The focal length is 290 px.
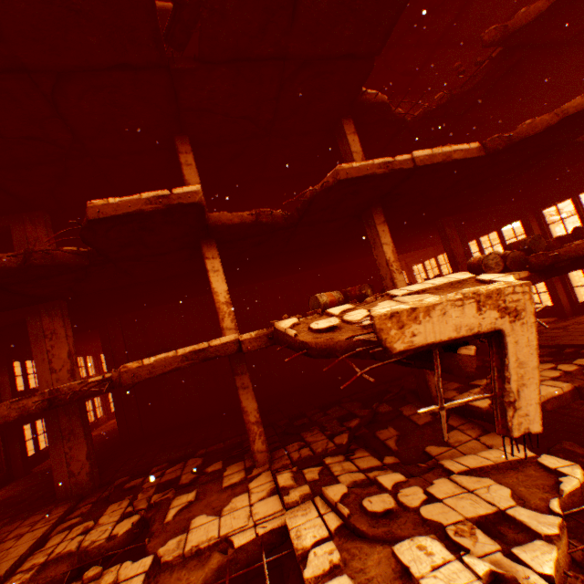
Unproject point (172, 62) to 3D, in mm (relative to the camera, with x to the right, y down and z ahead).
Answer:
(-2501, -4783, 6086)

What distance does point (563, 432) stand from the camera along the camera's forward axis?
32.6 ft

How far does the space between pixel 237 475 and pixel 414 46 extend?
15.2m

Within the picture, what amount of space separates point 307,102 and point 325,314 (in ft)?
20.3

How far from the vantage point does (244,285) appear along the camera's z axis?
1509 cm

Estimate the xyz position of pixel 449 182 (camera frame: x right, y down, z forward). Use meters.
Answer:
(4.57, -3.17, 8.48)

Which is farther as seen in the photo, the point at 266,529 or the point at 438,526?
the point at 266,529

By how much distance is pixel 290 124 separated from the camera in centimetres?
882

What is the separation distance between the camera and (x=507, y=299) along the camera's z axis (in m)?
2.96

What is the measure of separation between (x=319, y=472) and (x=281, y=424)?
363 centimetres

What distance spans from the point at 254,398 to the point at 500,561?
16.7 feet

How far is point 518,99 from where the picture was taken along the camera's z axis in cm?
1079

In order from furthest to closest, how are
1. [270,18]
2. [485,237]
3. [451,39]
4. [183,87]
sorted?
[485,237]
[451,39]
[183,87]
[270,18]

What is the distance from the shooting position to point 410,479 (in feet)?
17.4

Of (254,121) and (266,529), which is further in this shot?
(254,121)

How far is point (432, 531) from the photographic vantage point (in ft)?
12.8

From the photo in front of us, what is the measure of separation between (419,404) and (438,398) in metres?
6.09

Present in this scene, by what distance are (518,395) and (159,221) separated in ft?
21.3

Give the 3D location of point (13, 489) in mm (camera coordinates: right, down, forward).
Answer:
(-10151, 7194, 10633)

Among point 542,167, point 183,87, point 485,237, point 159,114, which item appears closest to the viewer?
point 183,87

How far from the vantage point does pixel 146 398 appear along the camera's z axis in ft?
44.4

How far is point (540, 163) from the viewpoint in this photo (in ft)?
29.8

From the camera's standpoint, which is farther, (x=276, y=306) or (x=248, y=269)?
(x=276, y=306)
